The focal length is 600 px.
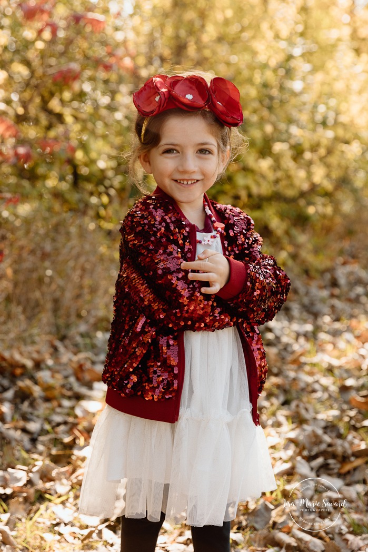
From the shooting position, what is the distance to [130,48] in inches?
210

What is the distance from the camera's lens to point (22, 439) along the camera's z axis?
3070 millimetres

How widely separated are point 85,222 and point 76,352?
0.98m

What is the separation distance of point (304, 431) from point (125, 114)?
10.5ft

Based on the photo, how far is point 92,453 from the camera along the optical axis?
200 centimetres

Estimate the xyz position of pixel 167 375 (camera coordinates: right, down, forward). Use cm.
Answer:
(-5, 30, 183)

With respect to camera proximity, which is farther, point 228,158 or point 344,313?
point 344,313

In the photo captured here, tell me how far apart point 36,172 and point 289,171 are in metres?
2.66

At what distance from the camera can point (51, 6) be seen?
160 inches

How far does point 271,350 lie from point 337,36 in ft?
14.4

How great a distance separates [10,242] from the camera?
13.4 feet

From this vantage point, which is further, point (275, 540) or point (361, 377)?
point (361, 377)

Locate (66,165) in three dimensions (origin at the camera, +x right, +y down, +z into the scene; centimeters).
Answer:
(-93, -87, 475)

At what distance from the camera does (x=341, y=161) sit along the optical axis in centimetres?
684

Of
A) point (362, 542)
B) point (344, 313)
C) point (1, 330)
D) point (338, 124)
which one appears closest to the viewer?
point (362, 542)

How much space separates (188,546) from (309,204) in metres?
5.10

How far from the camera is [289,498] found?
269 centimetres

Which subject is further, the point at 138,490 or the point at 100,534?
the point at 100,534

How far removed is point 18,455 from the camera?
2912 millimetres

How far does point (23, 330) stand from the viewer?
13.3 ft

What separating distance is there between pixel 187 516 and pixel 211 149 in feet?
3.75

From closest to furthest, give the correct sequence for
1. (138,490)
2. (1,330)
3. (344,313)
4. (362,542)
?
1. (138,490)
2. (362,542)
3. (1,330)
4. (344,313)

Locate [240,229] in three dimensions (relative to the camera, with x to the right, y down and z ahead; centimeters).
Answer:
(19, -16, 203)
